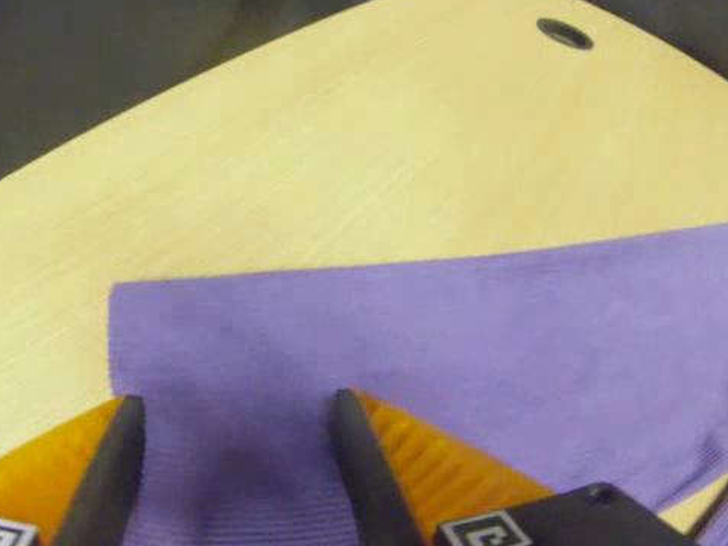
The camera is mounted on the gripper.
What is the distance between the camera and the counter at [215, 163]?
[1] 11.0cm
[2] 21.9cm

[2] 21.9cm

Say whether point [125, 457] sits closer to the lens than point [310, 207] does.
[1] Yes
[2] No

[1] Yes

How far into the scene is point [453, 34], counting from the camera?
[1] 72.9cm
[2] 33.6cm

[2] 33.6cm

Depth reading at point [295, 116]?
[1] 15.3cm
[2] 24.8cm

[2] 24.8cm

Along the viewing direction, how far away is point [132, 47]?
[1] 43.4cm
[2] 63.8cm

[2] 63.8cm

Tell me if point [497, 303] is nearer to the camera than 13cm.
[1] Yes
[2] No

[2] No

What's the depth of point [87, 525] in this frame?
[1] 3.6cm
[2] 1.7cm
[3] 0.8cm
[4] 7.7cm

[4] 7.7cm

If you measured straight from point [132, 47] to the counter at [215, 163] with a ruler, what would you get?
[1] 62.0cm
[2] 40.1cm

[1] 62.0cm

